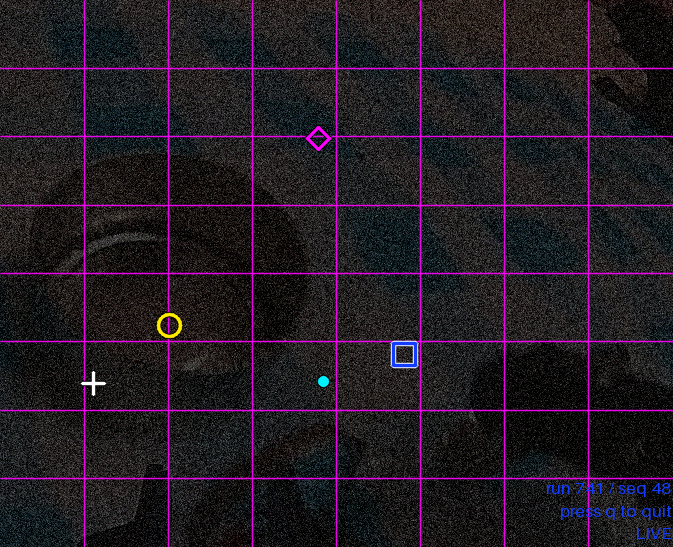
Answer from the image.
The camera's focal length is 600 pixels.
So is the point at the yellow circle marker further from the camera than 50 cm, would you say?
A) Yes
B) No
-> B)
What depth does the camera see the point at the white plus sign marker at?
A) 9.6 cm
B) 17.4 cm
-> B)
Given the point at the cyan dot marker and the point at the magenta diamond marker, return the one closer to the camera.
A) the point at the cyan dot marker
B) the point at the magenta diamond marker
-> A)
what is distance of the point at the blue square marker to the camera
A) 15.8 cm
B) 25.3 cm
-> B)
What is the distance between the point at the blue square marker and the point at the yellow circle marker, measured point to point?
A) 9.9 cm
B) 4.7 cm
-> A)
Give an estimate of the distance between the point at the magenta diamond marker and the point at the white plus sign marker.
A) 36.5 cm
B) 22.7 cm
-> B)
